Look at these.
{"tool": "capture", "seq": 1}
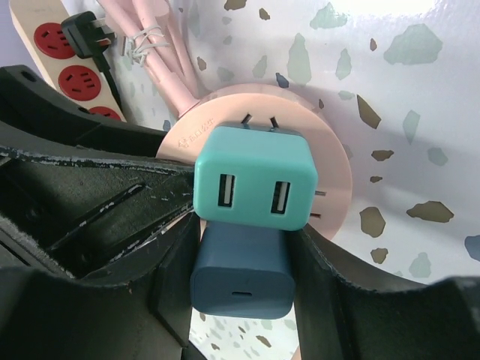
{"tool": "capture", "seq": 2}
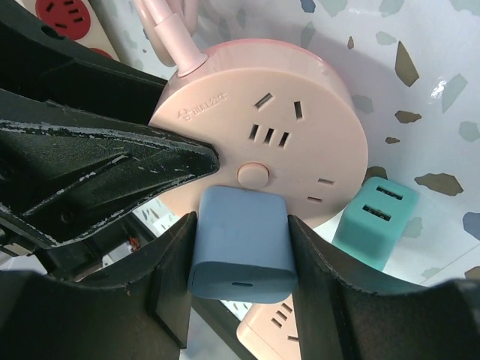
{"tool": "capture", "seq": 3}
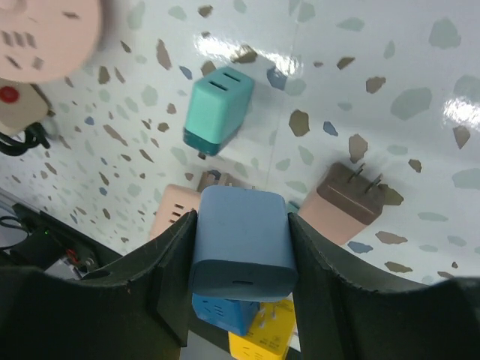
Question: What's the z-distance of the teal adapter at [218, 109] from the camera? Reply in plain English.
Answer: From the viewpoint of this photo, the teal adapter at [218, 109] is 172 millimetres away.

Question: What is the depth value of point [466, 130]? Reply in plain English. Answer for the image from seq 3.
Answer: The depth of point [466, 130] is 156 millimetres.

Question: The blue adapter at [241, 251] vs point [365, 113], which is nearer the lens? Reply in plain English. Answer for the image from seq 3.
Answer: The blue adapter at [241, 251] and point [365, 113] differ in depth, and the closer of them is the blue adapter at [241, 251].

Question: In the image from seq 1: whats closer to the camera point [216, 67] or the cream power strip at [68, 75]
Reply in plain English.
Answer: Of point [216, 67] and the cream power strip at [68, 75], the one in front from the camera's view is point [216, 67].

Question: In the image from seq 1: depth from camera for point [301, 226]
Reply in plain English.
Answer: Point [301, 226] appears at a camera distance of 111 millimetres.

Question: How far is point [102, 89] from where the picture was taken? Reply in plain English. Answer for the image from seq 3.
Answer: The depth of point [102, 89] is 265 millimetres.

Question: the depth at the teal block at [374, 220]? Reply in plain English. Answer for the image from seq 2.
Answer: The camera depth at the teal block at [374, 220] is 134 millimetres.

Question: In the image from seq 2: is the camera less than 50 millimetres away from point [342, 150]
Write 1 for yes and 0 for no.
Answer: 0

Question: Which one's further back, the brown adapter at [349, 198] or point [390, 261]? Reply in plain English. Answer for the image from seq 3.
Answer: For the brown adapter at [349, 198] versus point [390, 261], the deeper object is point [390, 261].

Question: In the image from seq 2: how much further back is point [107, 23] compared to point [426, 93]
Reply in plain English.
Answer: The difference in camera distance, point [107, 23] minus point [426, 93], is 135 millimetres.

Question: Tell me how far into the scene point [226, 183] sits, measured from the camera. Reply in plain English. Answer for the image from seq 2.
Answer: The depth of point [226, 183] is 138 millimetres.

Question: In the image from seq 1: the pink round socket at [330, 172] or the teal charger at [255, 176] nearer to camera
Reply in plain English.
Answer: When the pink round socket at [330, 172] and the teal charger at [255, 176] are compared by distance to the camera, the closer is the teal charger.

